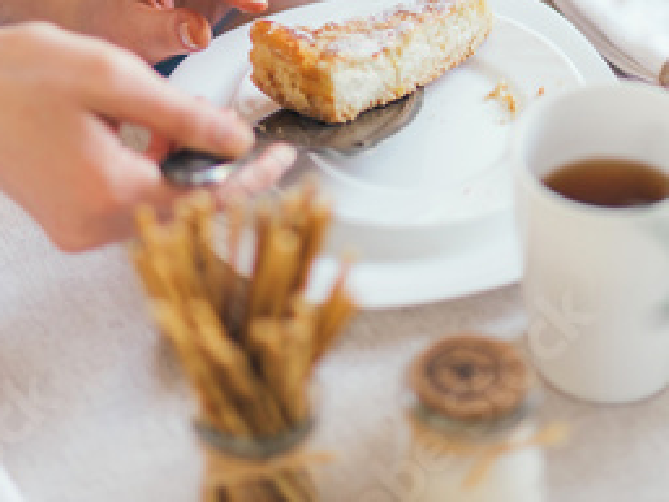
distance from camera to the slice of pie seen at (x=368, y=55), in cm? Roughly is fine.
80cm
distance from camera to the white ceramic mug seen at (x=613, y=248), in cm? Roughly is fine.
66cm
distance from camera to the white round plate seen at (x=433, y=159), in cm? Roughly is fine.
79cm
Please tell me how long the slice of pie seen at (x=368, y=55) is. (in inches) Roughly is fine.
4in
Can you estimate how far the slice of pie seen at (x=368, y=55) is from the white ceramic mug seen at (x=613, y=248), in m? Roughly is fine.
0.18m
